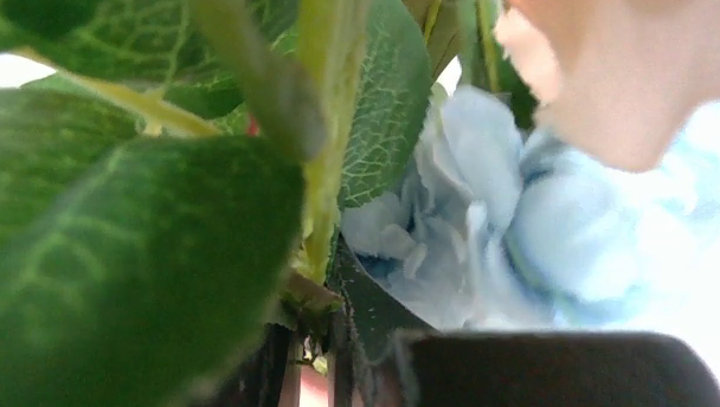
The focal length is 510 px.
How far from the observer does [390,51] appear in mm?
114

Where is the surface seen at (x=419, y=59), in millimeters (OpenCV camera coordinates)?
(14, -33, 118)

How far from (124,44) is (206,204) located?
2.3 centimetres

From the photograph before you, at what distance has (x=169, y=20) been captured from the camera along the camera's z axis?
59mm

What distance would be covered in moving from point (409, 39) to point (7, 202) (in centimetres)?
9.0

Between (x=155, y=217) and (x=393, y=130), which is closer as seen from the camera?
(x=155, y=217)

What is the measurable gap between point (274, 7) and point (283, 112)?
0.014 m

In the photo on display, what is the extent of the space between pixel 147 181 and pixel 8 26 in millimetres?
22

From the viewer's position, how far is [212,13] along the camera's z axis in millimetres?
60

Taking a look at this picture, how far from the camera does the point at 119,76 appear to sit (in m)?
0.060

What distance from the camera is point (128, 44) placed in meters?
0.058

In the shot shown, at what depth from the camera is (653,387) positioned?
0.034 meters

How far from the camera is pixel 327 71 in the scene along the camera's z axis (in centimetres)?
7.4

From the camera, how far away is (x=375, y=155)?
0.122m

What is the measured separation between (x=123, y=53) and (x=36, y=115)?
0.040 feet

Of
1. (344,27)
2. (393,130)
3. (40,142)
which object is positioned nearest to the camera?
(40,142)

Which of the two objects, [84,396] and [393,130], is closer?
[84,396]

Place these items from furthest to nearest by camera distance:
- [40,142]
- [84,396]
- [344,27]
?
[344,27], [40,142], [84,396]

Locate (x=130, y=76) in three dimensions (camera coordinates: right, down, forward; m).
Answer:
(-0.028, -0.016, 0.061)

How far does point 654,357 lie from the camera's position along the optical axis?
0.120 ft

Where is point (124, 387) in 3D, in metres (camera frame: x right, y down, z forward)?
(-0.015, 0.012, 0.031)

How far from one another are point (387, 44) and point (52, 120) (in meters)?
0.076

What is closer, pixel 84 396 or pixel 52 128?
pixel 84 396
